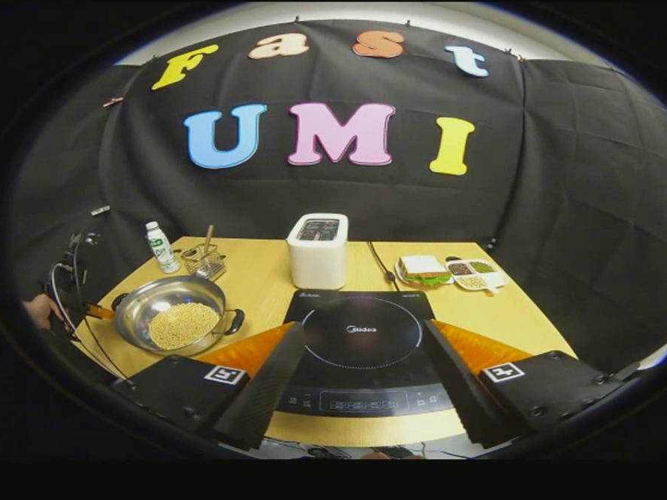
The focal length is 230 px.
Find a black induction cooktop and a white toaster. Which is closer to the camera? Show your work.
Black induction cooktop: at (361, 335), depth ≈ 33.6 cm
White toaster: at (317, 250), depth ≈ 44.0 cm
Comparison: 33.6 < 44.0
Closer to the camera: black induction cooktop
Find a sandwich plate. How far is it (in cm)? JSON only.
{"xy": [422, 270], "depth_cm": 51.3}
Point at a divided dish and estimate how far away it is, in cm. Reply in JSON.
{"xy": [477, 274], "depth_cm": 55.4}
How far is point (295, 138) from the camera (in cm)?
64.0
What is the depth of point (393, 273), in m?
0.58
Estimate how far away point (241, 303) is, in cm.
46.4
